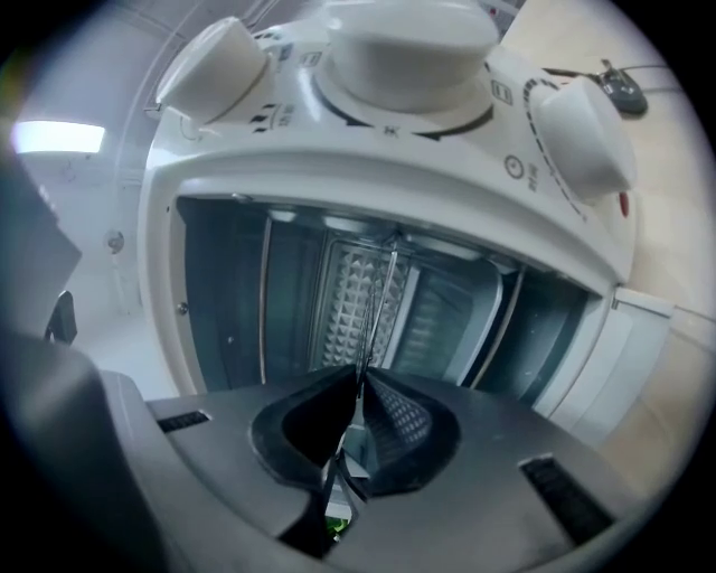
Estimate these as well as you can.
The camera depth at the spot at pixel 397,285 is 28.6 cm.
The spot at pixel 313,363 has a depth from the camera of 34.0 cm.
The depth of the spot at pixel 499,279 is 6.8 cm.
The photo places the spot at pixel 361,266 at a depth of 29.6 cm.
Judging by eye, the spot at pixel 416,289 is 27.0 cm from the camera.
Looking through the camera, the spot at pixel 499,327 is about 10.3 cm away.
